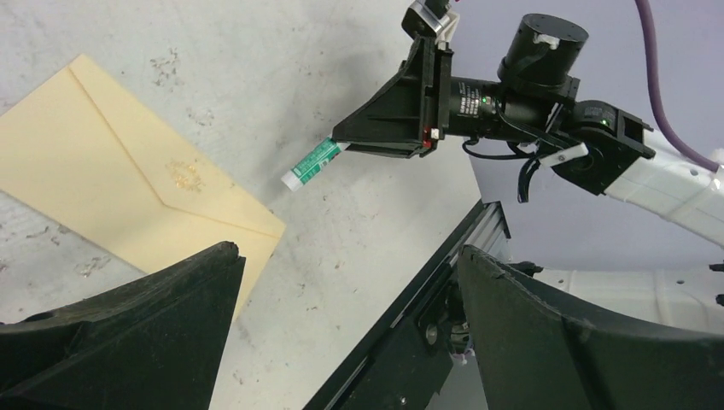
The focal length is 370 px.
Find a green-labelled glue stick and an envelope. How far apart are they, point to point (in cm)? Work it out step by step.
Green-labelled glue stick: pixel (328, 149), depth: about 34.8 cm
Envelope: pixel (99, 166), depth: about 27.2 cm
Gap across the image: about 16.6 cm
Depth gap = 34.8 - 27.2 = 7.6 cm
Distance = sqrt(gap across the image^2 + depth gap^2) = sqrt(16.6^2 + 7.6^2) = 18.3 cm
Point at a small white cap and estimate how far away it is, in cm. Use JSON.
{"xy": [290, 179], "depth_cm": 33.9}
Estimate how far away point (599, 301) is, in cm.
45.1
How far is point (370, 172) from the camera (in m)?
0.507
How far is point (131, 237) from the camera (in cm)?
28.2
